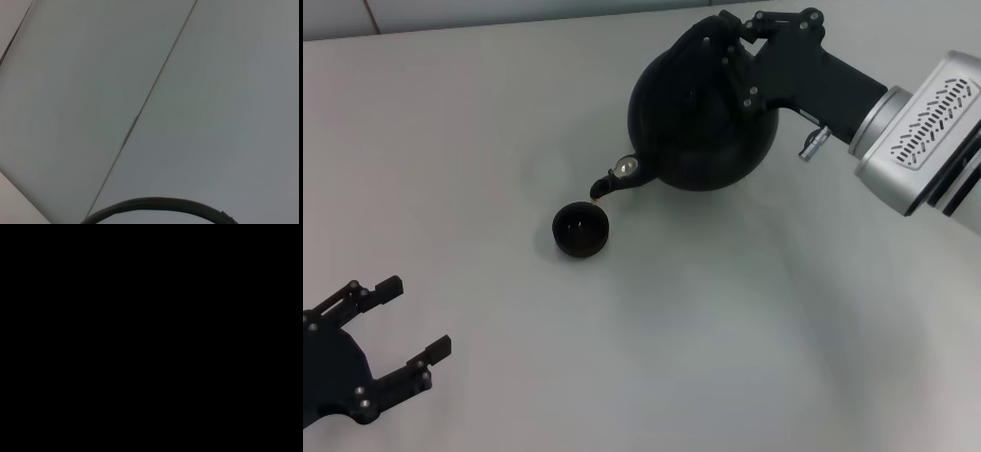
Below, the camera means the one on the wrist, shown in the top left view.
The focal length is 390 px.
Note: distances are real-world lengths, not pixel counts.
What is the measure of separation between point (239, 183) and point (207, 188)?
44mm

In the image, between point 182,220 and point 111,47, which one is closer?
point 182,220

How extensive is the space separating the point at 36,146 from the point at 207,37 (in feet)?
1.22

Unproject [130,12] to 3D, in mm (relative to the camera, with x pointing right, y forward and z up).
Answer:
(-32, 660, 167)

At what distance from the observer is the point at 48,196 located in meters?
0.67

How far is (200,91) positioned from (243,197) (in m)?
0.16

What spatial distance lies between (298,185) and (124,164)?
0.26 meters

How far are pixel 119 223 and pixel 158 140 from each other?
13.0 cm

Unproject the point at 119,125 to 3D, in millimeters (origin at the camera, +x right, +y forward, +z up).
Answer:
(-46, 610, -22)

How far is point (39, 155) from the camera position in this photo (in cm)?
71.0

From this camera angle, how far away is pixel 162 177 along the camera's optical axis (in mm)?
538

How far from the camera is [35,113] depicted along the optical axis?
74.8 centimetres

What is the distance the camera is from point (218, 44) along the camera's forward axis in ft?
1.75

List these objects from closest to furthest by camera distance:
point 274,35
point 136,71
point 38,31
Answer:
point 274,35, point 136,71, point 38,31

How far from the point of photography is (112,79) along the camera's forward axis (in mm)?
646

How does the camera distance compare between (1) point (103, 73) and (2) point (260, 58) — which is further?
(1) point (103, 73)

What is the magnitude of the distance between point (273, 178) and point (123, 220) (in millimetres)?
227

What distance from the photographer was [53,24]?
786 mm

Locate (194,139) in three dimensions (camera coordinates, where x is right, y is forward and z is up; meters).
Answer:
(0.060, 0.521, -0.037)

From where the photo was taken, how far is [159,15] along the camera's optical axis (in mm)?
616

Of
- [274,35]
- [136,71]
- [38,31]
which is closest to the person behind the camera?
[274,35]

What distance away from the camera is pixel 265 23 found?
496 mm

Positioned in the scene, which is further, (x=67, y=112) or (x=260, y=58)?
(x=67, y=112)
